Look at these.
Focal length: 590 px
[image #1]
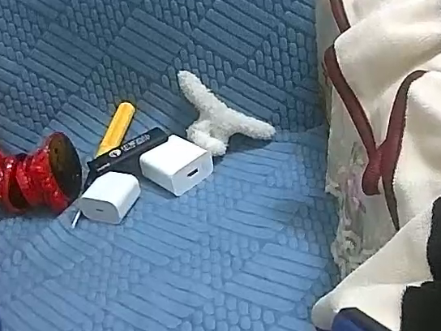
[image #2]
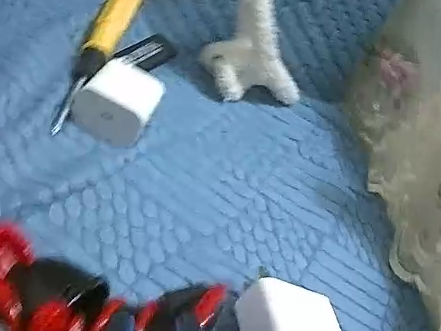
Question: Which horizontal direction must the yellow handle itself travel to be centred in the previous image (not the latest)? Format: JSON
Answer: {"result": "right"}

